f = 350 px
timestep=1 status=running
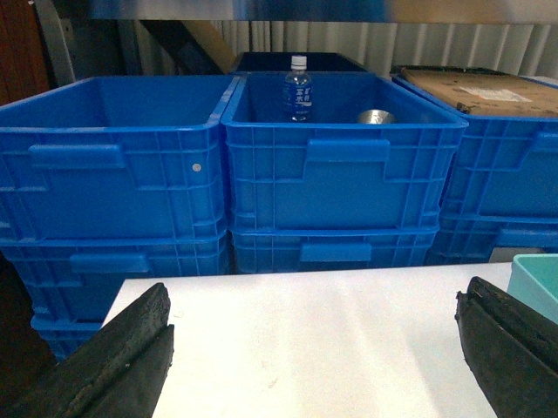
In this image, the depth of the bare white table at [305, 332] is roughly 419 mm.
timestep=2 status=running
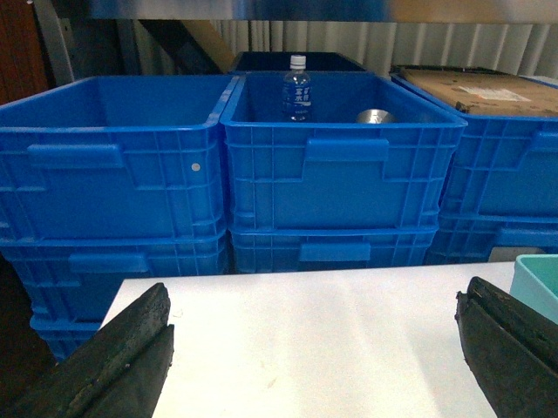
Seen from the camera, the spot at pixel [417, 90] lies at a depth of 664 mm.
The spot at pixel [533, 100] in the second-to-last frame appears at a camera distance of 620 mm.
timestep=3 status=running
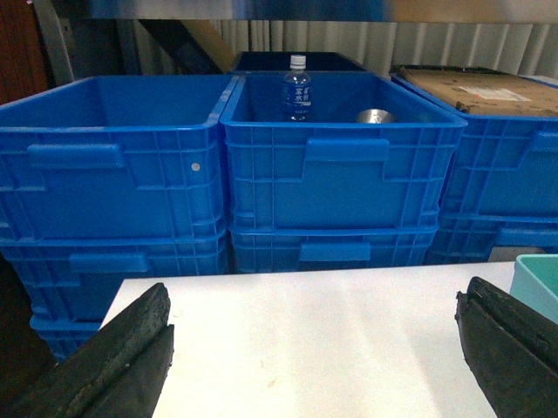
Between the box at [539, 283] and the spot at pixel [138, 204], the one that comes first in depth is the box at [539, 283].
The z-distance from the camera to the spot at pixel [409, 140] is 447 mm.
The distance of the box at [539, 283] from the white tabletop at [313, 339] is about 237 mm.
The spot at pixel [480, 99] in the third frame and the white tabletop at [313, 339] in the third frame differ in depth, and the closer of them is the white tabletop at [313, 339] in the third frame.
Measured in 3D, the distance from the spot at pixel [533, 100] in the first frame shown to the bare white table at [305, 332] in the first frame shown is 578 mm.
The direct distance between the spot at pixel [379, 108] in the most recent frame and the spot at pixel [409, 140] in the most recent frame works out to 351 mm.
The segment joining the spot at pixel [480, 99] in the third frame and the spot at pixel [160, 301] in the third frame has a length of 679 mm.
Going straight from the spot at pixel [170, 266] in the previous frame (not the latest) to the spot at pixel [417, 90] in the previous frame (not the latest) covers 542 mm.
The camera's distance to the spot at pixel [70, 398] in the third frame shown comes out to 62 mm.
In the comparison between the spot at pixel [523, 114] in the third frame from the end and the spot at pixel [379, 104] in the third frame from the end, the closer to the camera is the spot at pixel [523, 114] in the third frame from the end.
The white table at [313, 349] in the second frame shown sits 397 mm from the camera.
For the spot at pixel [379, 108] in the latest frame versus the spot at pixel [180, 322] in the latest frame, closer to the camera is the spot at pixel [180, 322] in the latest frame.
